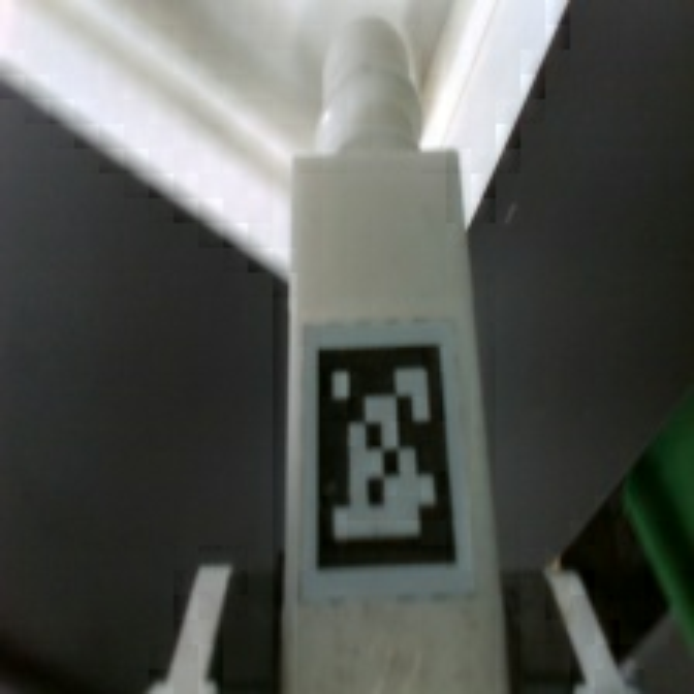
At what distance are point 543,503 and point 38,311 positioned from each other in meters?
0.290

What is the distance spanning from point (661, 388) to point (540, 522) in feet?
0.264

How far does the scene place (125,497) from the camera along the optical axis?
1.013 feet

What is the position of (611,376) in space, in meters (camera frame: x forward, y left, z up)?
(0.260, -0.138, -0.010)

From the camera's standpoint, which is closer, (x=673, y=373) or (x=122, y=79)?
(x=122, y=79)

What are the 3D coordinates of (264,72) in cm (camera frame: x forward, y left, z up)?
(19.6, 3.5, 6.1)

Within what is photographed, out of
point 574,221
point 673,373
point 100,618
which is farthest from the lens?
point 100,618

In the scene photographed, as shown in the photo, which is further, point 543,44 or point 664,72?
point 664,72

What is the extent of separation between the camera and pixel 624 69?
0.201 m

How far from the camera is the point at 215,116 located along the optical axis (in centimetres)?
18.7

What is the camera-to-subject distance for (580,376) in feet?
0.855

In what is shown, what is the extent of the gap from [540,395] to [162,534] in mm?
239

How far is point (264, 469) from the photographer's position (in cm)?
29.5

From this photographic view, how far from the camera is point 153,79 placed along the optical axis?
179 millimetres

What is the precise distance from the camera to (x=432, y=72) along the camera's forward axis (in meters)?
0.193

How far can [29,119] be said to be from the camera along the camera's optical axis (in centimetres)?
21.7

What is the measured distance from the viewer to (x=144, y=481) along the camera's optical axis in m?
0.302

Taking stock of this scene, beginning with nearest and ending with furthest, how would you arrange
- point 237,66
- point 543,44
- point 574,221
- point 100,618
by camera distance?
point 543,44 → point 237,66 → point 574,221 → point 100,618

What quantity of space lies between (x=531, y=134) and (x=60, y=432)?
0.273 metres

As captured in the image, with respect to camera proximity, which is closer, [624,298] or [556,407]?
[624,298]

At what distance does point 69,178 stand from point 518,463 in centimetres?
24.9

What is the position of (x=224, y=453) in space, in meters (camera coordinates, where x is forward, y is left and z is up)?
(0.291, 0.076, -0.038)

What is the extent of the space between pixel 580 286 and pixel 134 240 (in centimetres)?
21.7
